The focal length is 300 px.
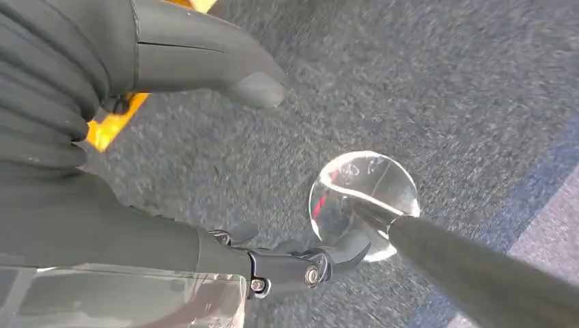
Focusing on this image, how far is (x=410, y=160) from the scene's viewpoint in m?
0.768

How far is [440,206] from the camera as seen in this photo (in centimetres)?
76.6

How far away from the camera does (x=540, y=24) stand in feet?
2.497

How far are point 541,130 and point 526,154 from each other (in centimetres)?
7.5

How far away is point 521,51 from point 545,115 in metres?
0.178

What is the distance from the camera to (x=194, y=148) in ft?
2.591

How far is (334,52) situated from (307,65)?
8.0 cm

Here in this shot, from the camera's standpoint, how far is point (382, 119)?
2.532 ft

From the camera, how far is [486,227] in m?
0.764

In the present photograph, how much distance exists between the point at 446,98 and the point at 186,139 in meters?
0.693

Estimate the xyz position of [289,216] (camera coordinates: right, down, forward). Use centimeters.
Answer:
(-0.1, 13.4, 78.2)

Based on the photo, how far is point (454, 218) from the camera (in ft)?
2.512

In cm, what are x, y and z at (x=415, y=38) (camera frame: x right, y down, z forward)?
(33.2, -33.6, 77.3)

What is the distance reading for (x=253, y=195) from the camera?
2.581 feet

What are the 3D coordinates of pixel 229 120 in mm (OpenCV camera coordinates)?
(-161, -121, 788)

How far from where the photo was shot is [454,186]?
76.5cm

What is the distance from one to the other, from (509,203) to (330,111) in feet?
1.719

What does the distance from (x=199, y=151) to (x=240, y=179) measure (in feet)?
0.436
